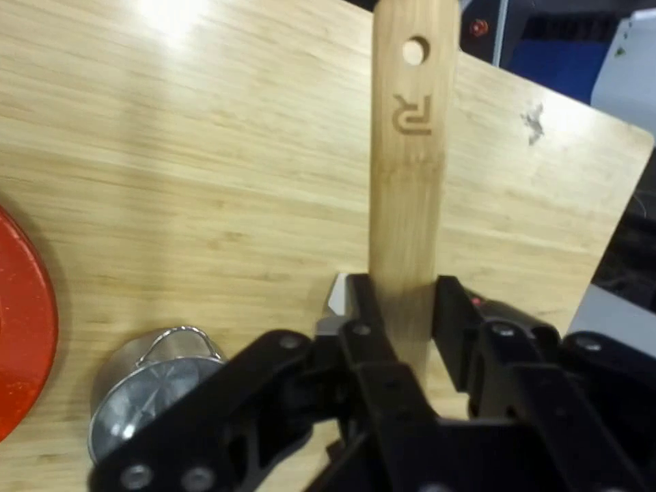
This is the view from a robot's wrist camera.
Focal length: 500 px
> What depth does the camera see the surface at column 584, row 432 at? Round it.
The camera is 3 in from the surface at column 584, row 432.
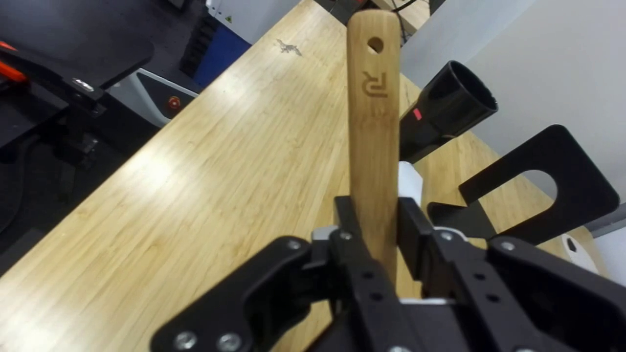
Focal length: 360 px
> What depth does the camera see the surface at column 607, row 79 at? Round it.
The camera is 27 in from the surface at column 607, row 79.
